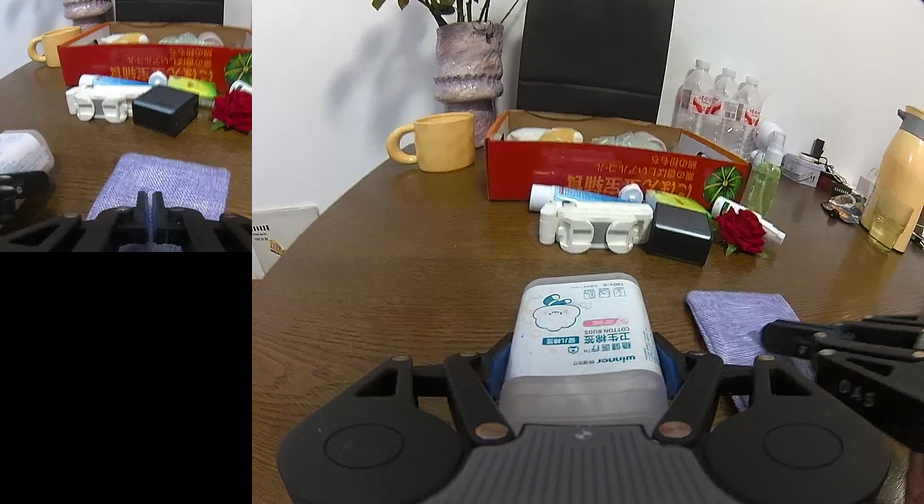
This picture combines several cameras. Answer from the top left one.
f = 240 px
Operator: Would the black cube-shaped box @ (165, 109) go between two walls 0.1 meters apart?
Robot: Yes
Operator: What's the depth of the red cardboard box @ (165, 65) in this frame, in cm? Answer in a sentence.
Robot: The depth of the red cardboard box @ (165, 65) is 32.9 centimeters.
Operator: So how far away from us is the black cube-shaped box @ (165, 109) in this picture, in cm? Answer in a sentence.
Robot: The black cube-shaped box @ (165, 109) has a depth from the camera of 24.1 centimeters.
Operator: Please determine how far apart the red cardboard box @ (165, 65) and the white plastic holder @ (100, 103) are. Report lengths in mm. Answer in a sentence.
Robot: The vector from the red cardboard box @ (165, 65) to the white plastic holder @ (100, 103) has a length of 113 millimeters.
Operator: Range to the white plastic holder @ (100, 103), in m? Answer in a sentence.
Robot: From the lens, the white plastic holder @ (100, 103) is about 0.279 meters away.
